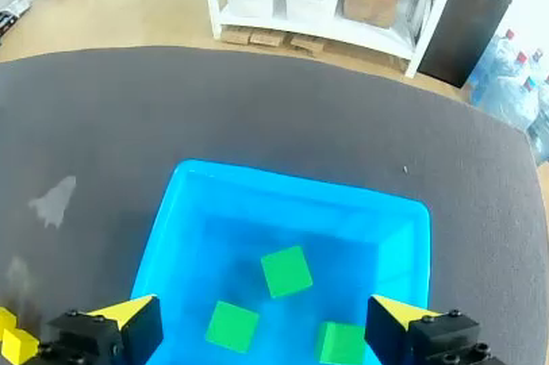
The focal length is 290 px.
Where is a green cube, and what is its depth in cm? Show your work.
Pixel: (287, 273)
Edges: (279, 252), (293, 292)
Size in the image = √((293 − 279)² + (292 − 252)²) = 42 px
Physical size ≈ 2.8 cm
Distance from the camera = focal length × physical size ÷ size in the image = 290 × 2.8 ÷ 42 = 19.3 cm
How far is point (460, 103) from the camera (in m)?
0.30
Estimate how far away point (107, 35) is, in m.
1.49
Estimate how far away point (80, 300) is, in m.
0.21
